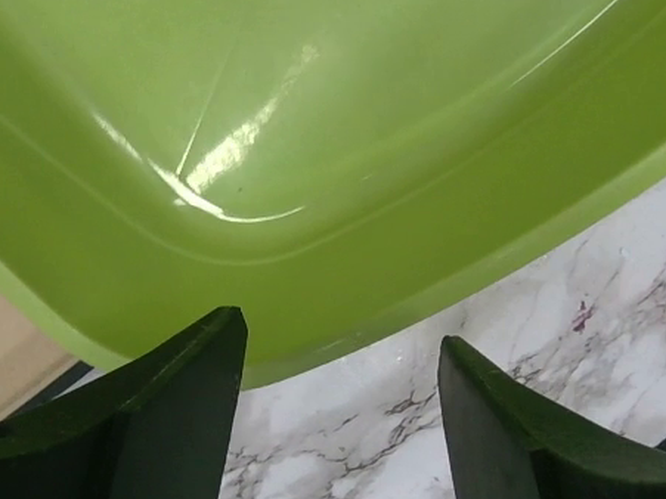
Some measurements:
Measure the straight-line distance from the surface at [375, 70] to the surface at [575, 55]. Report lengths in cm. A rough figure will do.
7cm
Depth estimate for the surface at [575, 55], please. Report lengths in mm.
210mm
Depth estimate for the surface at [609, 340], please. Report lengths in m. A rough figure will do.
0.25m
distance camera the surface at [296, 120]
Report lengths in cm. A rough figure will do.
23cm
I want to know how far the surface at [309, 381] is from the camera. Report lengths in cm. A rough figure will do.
26cm
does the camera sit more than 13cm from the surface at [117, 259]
yep
